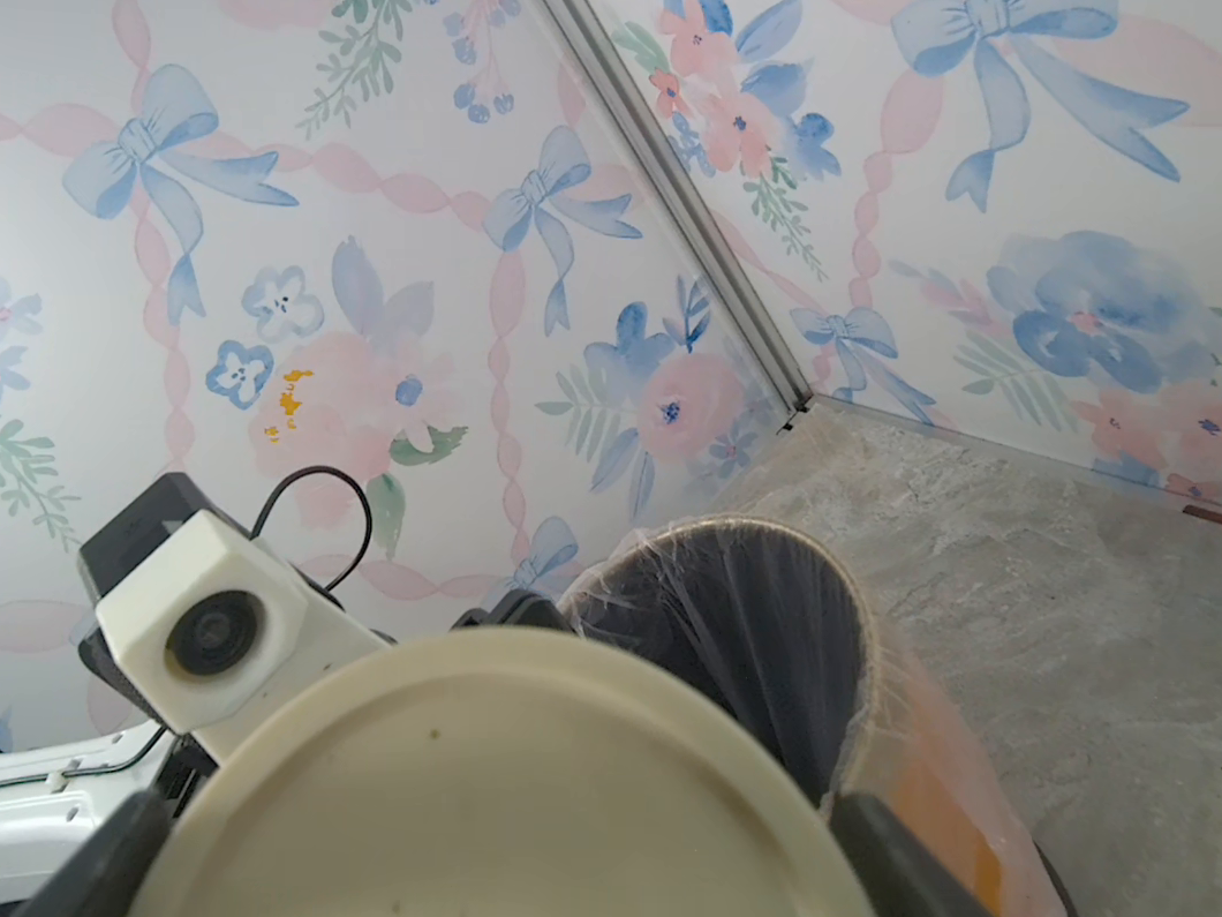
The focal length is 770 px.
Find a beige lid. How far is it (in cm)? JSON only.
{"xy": [643, 884], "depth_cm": 8.3}
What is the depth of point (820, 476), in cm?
83.1
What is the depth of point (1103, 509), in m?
0.608
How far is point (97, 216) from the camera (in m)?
0.669
